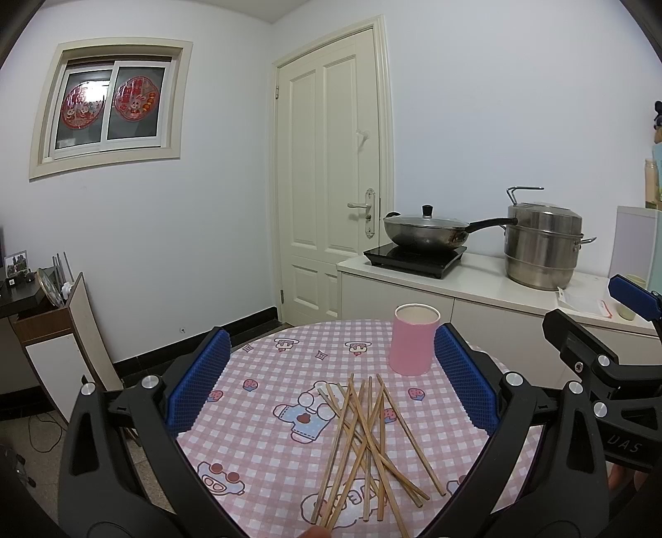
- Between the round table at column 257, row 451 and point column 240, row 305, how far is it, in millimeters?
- That's roughly 1606 mm.
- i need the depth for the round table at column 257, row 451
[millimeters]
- Somewhere near 242 mm.
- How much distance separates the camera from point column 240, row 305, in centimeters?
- Depth: 174.0 cm.
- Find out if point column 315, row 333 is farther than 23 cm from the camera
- Yes.
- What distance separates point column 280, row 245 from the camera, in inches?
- The camera is 70.7 in from point column 280, row 245.
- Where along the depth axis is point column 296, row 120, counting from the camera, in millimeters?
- The camera is 1480 mm from point column 296, row 120.
